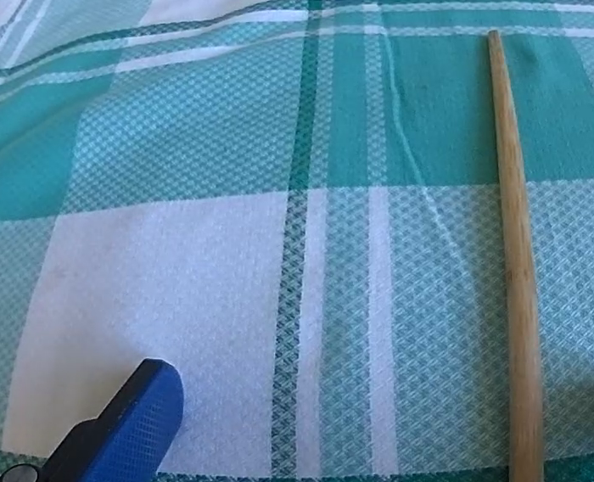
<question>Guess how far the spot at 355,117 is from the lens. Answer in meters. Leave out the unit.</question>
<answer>0.155</answer>
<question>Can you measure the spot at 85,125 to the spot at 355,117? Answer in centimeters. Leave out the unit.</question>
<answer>9.7</answer>
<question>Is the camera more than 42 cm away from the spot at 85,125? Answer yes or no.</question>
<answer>no</answer>
